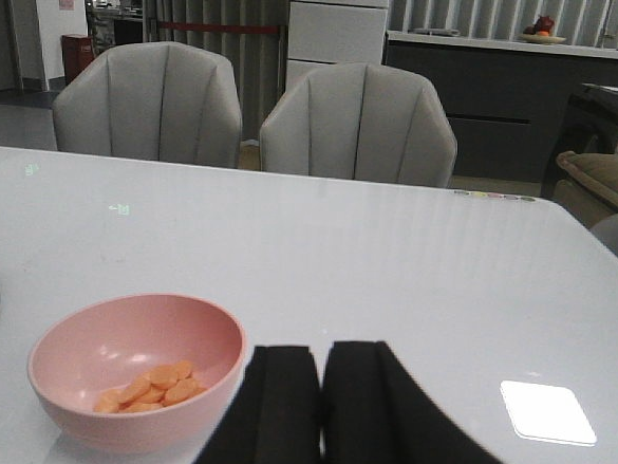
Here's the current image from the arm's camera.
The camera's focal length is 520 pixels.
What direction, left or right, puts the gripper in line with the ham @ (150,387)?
Left
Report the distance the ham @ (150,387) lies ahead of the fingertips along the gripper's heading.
Around 0.209 meters
